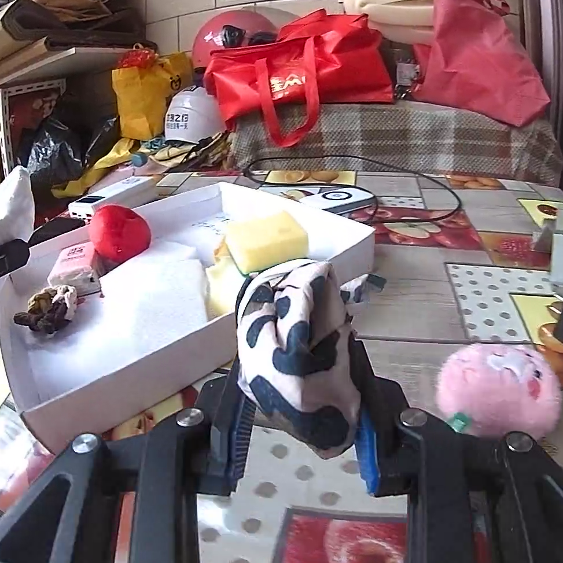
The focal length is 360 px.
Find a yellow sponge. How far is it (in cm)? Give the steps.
Pixel: (258, 243)
Edges: (229, 251), (305, 231)
Size in pixels = √((305 − 229)² + (251 − 231)²) = 79 px
Actual size ≈ 6.0 cm
Distance = focal length × actual size ÷ size in pixels = 360 × 6.0 ÷ 79 = 27.3 cm
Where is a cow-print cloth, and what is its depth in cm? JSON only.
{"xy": [294, 321], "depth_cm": 8.0}
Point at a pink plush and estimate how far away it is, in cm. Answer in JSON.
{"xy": [503, 386], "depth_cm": 14.5}
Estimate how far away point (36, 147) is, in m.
0.822
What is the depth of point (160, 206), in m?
0.402
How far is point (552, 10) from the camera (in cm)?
51.4
